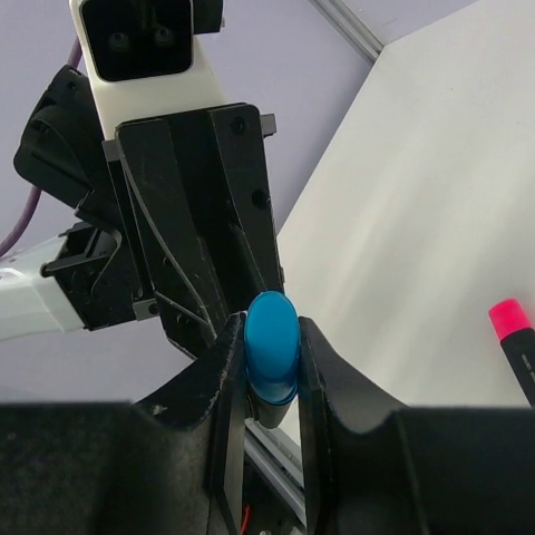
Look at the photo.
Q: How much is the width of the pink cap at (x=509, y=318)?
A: 0.025 meters
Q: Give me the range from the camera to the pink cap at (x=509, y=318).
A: 0.350 meters
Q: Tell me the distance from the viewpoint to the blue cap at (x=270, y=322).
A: 0.121 meters
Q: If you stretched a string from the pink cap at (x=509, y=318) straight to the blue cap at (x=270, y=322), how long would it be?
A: 0.298 meters
